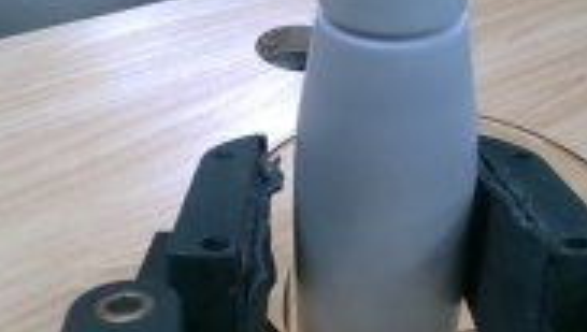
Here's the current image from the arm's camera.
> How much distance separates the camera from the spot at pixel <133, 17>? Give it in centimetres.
About 38.9 centimetres.
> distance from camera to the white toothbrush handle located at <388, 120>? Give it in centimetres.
Roughly 8.3 centimetres from the viewpoint.
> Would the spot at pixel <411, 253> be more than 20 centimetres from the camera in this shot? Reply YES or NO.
NO
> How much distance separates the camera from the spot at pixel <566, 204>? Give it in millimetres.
It's about 84 millimetres away.
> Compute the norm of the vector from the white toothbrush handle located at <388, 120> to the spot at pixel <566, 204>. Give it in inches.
Somewhere around 0.9 inches.
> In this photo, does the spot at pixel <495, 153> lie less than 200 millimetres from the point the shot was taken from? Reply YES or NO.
YES
